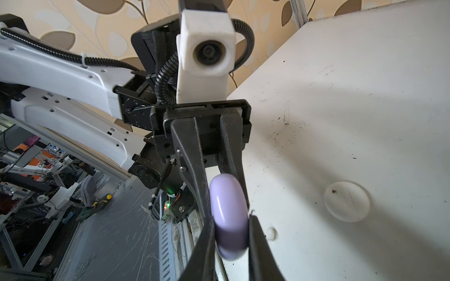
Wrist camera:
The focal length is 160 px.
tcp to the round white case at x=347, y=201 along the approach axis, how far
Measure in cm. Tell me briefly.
It's 9.5 cm.

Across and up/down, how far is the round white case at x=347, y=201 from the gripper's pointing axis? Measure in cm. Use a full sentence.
It's 16.1 cm to the right and 8.1 cm down in the gripper's frame.

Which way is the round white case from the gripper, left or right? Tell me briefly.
Right!

